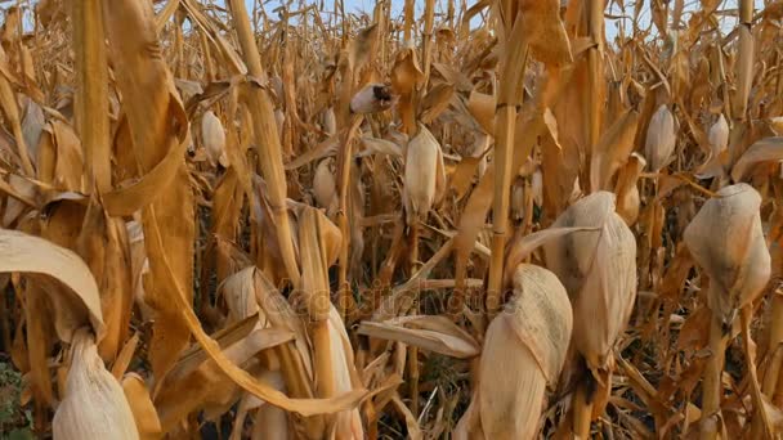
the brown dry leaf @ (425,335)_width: 0.04 metres.
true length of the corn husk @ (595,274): 0.23 metres.
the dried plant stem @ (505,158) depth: 1.17 metres.
